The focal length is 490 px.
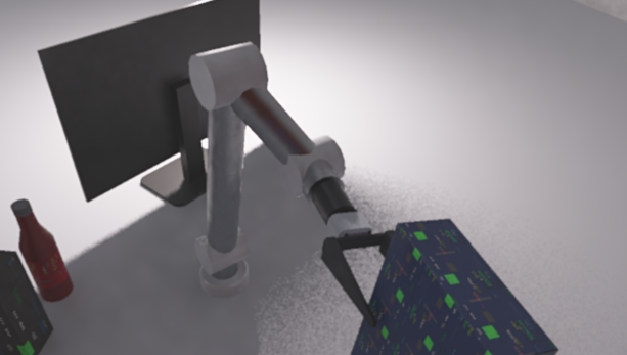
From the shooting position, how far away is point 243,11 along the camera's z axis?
1.23 m

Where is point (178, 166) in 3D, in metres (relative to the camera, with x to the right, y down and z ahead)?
(-0.367, -0.031, 1.336)

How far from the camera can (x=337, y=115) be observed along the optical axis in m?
1.61

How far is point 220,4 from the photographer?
1.16m

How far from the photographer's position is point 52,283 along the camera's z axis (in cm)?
94.9

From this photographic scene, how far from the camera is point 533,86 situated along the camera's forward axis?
6.065 ft

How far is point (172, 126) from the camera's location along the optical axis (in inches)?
46.81

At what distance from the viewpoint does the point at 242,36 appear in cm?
125.9

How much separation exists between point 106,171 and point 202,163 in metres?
0.26

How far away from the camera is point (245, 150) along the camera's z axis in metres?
1.43

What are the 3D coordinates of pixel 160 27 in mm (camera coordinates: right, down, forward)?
(-326, -320, 1048)

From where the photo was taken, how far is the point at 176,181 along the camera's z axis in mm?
1282

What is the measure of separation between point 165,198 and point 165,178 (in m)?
0.08

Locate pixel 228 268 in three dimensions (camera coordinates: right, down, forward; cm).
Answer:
(-17.0, 18.2, 97.9)
